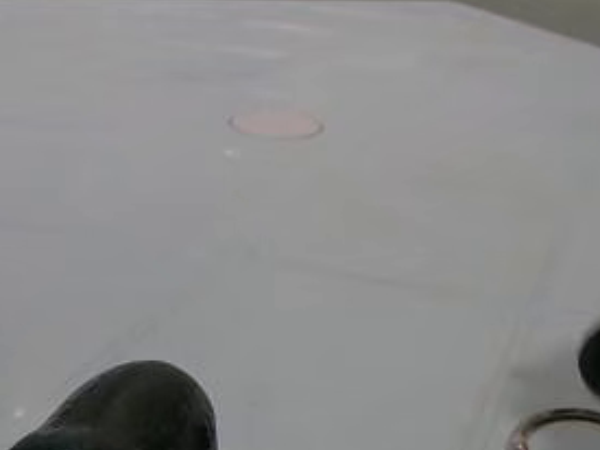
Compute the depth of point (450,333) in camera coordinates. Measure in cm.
28.1 cm.
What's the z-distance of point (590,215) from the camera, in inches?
Estimated at 15.3 in.
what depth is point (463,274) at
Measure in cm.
32.5 cm from the camera.
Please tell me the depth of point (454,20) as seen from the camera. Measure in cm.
Roughly 84.4 cm from the viewpoint.
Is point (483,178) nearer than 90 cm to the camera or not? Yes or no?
yes
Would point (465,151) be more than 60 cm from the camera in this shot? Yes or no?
no
